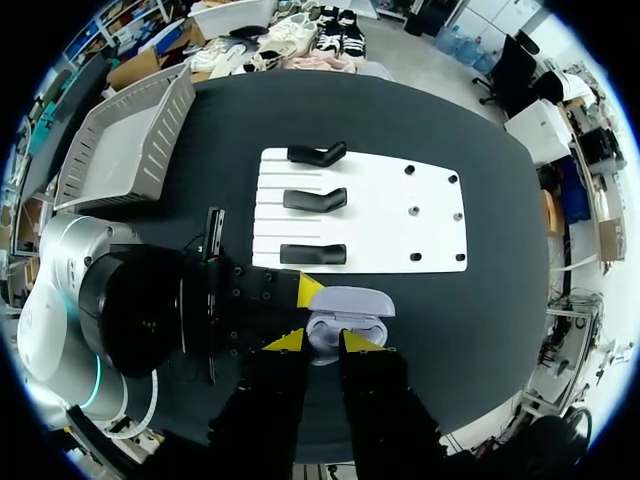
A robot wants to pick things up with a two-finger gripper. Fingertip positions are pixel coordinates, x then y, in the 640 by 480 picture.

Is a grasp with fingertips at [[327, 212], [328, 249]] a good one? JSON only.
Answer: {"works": false, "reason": "finger_hits_object"}

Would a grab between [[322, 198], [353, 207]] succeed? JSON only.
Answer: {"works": false, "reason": "slips"}

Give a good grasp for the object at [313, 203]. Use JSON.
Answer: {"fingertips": [[313, 187], [313, 222]]}

